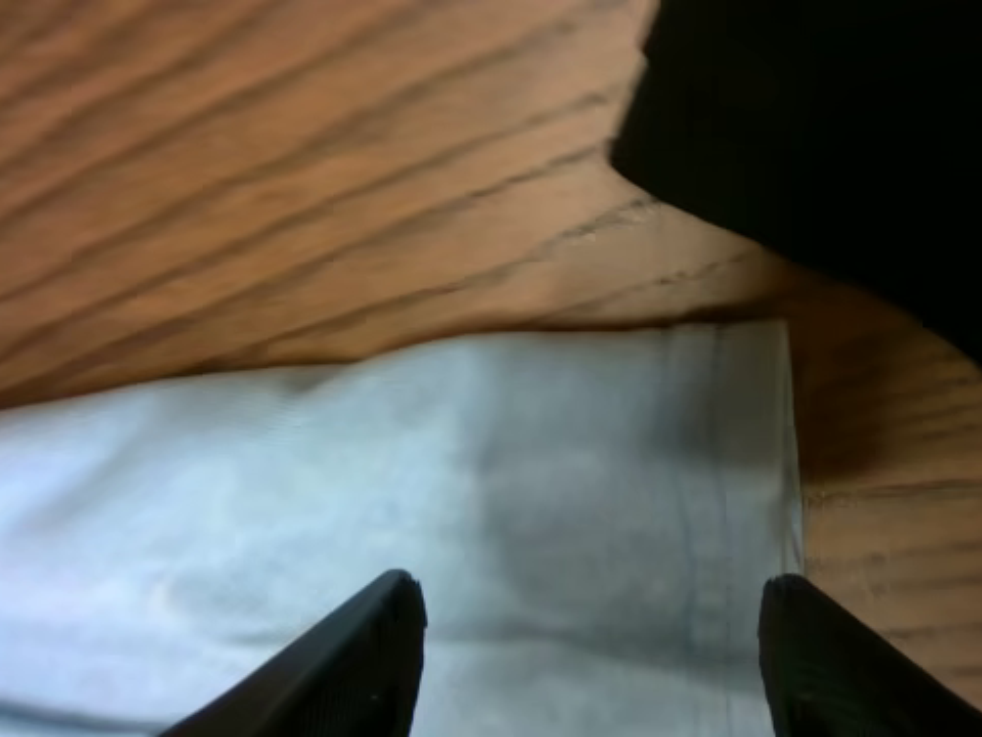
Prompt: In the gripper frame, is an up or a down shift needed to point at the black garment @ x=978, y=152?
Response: You'd move up.

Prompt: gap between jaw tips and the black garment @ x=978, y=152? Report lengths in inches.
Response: About 3.1 inches straight-line.

